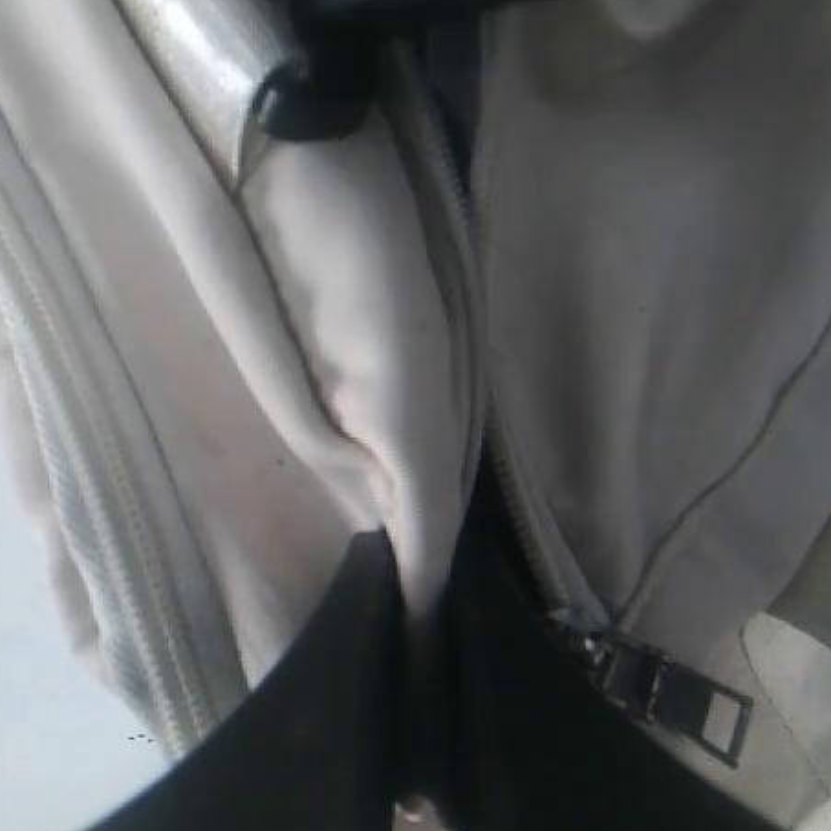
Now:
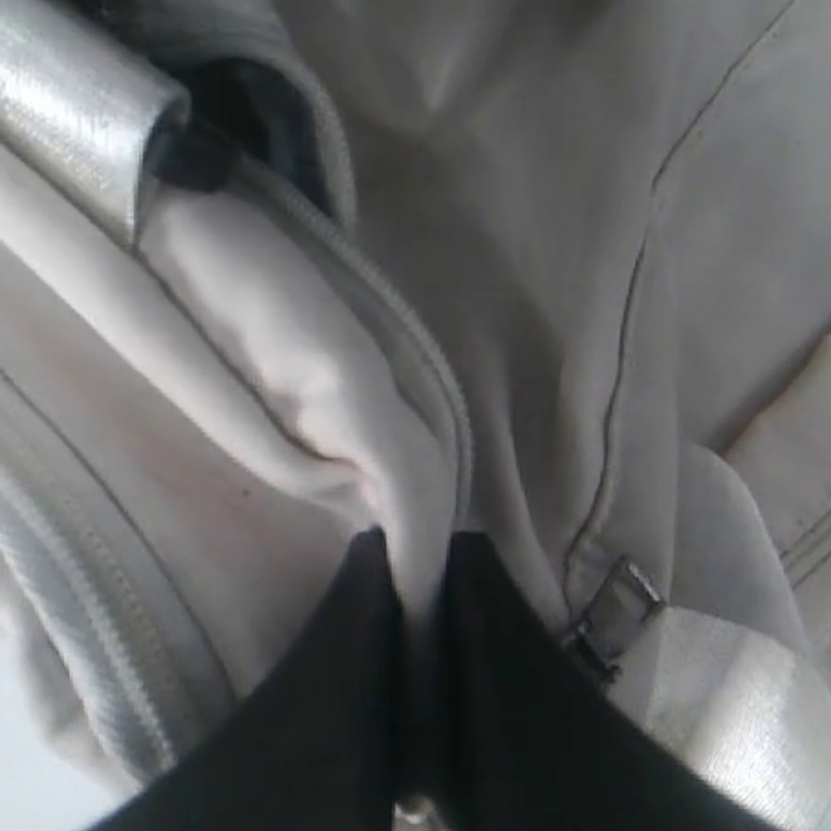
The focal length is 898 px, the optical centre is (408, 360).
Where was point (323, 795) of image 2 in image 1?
on the gripper
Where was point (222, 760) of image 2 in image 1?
on the gripper
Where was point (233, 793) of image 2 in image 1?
on the gripper
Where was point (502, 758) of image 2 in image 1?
on the gripper
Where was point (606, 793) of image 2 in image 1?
on the gripper
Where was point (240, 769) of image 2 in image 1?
on the gripper
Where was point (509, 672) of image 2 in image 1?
on the gripper
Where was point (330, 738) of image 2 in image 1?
on the gripper
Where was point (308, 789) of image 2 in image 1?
on the gripper
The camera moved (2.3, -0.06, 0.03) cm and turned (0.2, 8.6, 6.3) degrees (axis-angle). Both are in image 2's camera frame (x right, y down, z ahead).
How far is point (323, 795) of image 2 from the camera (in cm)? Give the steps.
In image 1: it moves with the camera, so can't triangulate
Depth ≈ 6.5 cm
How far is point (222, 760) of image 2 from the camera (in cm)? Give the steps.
In image 1: it moves with the camera, so can't triangulate
Depth ≈ 6.9 cm
